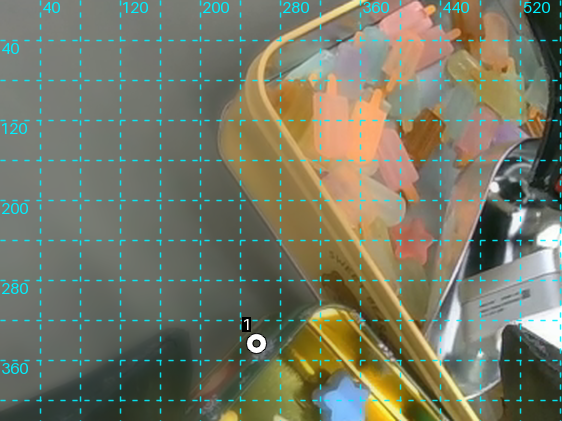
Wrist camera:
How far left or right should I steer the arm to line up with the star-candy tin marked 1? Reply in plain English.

About 3.1 centimeters to the left.

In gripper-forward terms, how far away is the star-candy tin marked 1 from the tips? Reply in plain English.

The star-candy tin marked 1 is 3.2 centimeters ahead.

